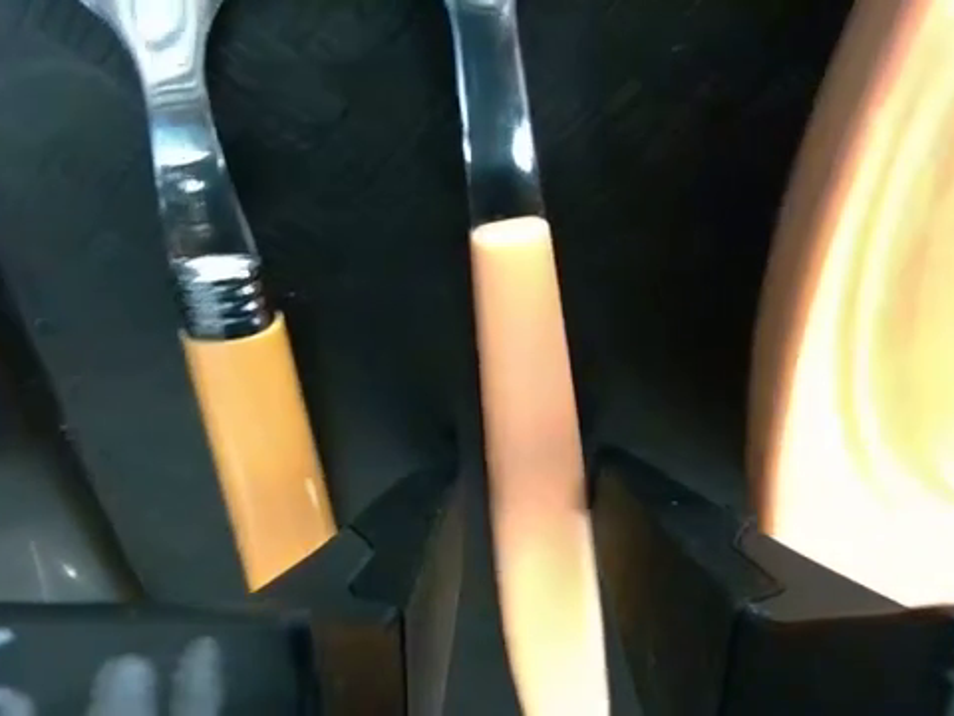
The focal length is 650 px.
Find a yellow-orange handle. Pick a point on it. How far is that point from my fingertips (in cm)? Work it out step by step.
Where the fingertips would meet: pixel (535, 476), depth ~ 11.0 cm
Yellow-orange handle: pixel (243, 370), depth ~ 8.9 cm
Forward = object depth - fingertip depth = 8.9 - 11.0 = -2.1 cm
Right of the fingertips ~ -4.2 cm
Down from the fingertips ~ -1.8 cm
Straight-line distance = sqrt(forward**2 + right**2 + down**2) = sqrt((-2.1)**2 + (-4.2)**2 + (-1.8)**2) = 5.0 cm
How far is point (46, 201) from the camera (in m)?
0.082
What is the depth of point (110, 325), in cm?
9.2
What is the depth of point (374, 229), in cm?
9.0
